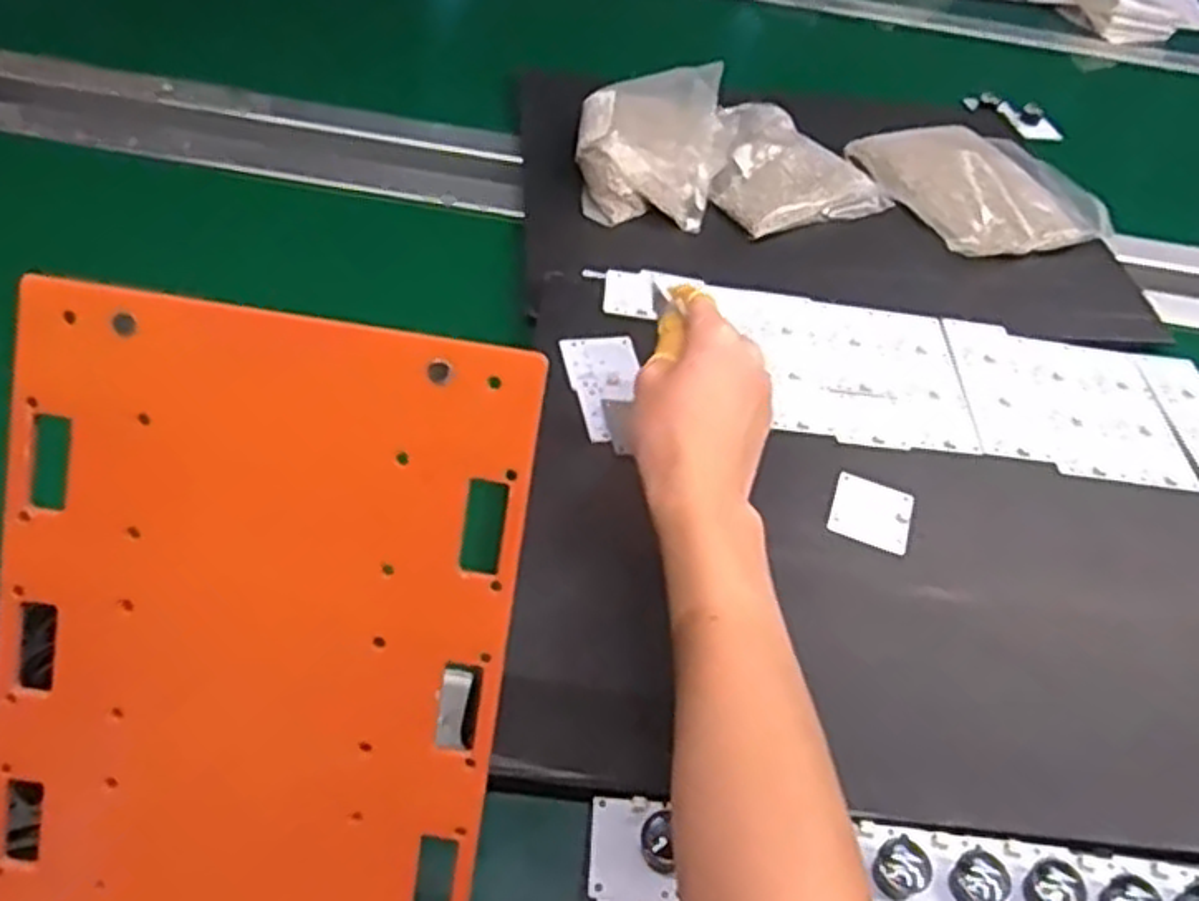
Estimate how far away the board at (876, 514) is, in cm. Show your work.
Endpoints: (832, 499), (910, 527)
True span ≈ 4.8 cm
Span in pixels = √((910 − 832)² + (527 − 499)²) = 83 px
Focal length ≈ 960 px
Depth = focal length × true span ÷ span in pixels = 960 × 4.8 ÷ 83 = 55.5 cm
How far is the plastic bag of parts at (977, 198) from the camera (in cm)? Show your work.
Endpoints: (844, 149), (1111, 235)
True span ≈ 23.8 cm
Span in pixels = √((1111 − 844)² + (235 − 149)²) = 281 px
Depth = focal length × true span ÷ span in pixels = 960 × 23.8 ÷ 281 = 81.3 cm
